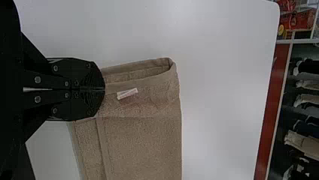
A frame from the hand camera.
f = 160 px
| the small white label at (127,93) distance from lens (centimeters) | 23.0 |
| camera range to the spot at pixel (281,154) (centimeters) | 330.6 |
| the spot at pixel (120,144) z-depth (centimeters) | 25.1 |
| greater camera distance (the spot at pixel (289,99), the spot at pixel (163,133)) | spot at pixel (289,99) |
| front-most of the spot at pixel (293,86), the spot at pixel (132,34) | spot at pixel (132,34) |
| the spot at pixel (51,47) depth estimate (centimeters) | 18.4 |
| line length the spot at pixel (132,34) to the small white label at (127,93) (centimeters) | 8.5 |
